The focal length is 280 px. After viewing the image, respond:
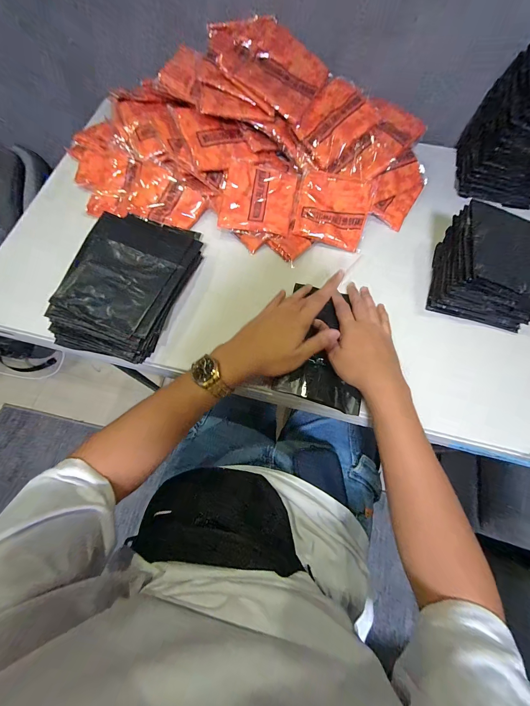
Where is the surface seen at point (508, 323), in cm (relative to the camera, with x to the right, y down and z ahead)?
(37.4, -4.5, 43.2)

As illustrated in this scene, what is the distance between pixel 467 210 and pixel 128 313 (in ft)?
1.695

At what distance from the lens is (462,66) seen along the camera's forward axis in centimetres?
48.1

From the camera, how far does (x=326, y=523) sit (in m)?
0.433

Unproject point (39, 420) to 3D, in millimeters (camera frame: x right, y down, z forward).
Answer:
(-900, 270, 1125)

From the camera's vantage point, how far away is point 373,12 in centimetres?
47.7

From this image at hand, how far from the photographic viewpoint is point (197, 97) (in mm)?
469

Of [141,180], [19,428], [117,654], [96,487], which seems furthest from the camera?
[19,428]

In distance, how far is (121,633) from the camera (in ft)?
0.715

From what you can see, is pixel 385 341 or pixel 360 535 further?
pixel 360 535

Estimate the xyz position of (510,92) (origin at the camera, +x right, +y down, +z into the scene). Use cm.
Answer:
(39.9, -42.3, 45.6)

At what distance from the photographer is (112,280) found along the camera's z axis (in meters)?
0.419

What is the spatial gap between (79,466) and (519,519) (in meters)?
0.987

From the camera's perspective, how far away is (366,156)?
0.488 metres

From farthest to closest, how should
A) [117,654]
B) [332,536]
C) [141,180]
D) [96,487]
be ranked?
[141,180], [332,536], [96,487], [117,654]

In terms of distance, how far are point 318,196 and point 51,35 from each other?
34.98 inches

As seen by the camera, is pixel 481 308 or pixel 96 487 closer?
pixel 96 487

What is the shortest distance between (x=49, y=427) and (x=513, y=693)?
4.672 feet

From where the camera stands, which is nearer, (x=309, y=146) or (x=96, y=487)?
(x=96, y=487)

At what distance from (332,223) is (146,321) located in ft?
1.169

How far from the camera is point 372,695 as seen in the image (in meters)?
0.251

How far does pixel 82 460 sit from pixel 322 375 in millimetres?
319

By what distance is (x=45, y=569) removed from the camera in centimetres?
23.5
